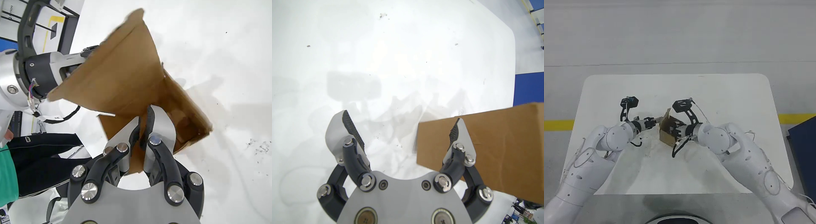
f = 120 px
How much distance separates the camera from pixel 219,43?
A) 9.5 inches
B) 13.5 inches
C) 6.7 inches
C) 6.7 inches
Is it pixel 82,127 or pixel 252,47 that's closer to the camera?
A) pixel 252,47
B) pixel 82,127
A) pixel 252,47
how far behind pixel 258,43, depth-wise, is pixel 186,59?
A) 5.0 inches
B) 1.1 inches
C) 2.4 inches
C) 2.4 inches
